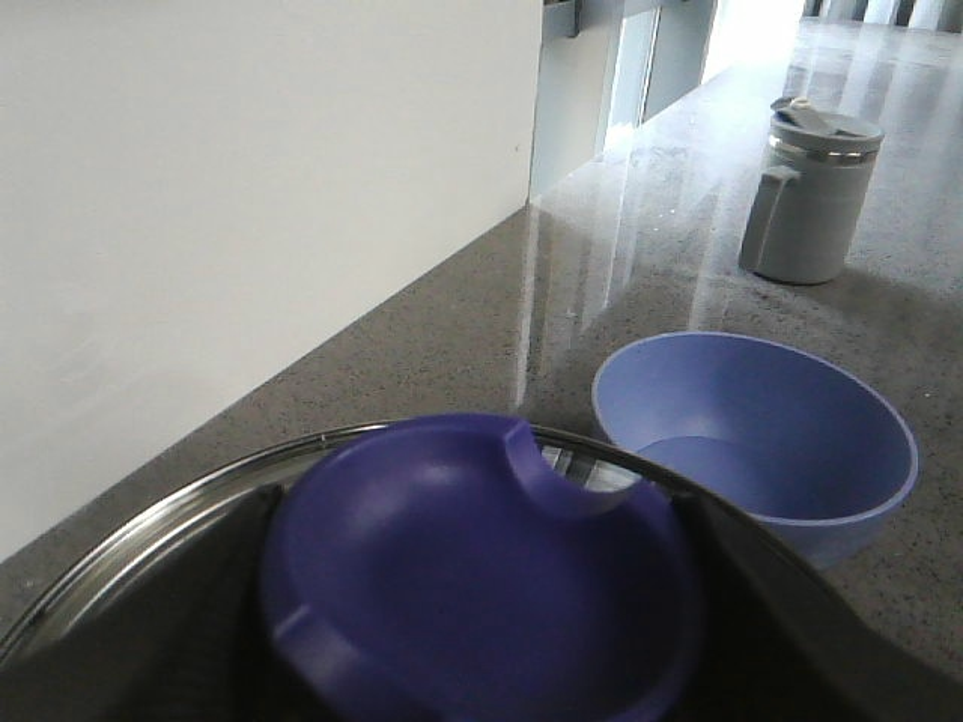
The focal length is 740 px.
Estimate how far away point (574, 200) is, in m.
0.774
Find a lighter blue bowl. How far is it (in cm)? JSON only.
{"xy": [768, 424], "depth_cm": 42.1}
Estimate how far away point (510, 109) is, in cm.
67.4
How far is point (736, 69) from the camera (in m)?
1.391
